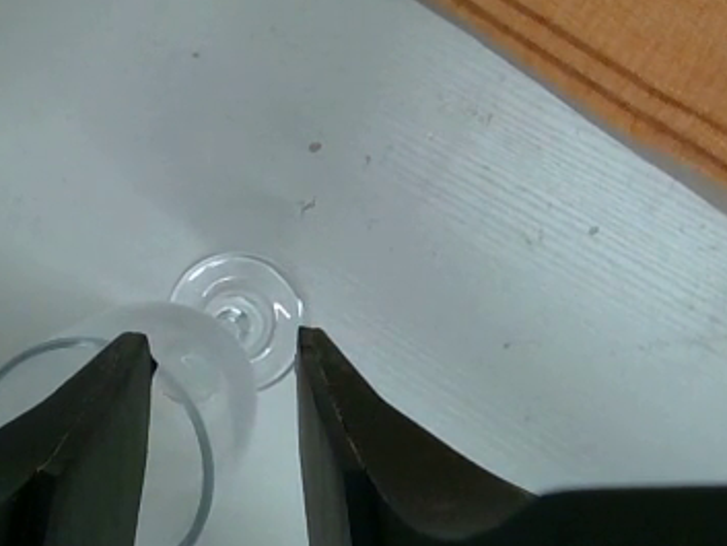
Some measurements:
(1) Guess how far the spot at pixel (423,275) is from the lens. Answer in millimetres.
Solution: 376
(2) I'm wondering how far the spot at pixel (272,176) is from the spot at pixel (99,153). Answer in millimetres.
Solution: 82
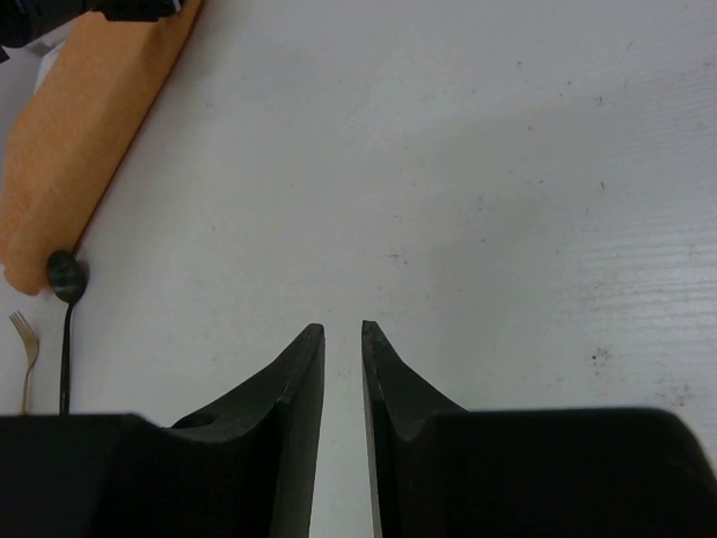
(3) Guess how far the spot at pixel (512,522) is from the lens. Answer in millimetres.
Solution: 29
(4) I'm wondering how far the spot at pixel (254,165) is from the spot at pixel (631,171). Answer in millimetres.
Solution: 252
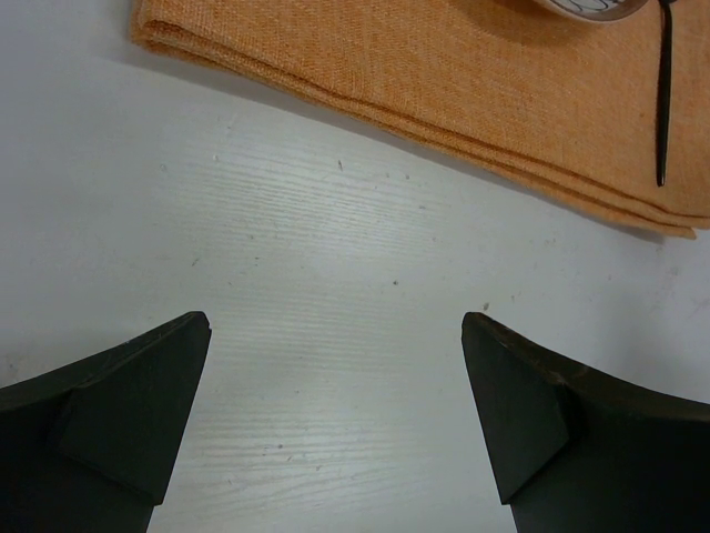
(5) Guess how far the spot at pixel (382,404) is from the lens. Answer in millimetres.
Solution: 247
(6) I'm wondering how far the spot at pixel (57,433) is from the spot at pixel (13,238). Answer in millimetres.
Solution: 139
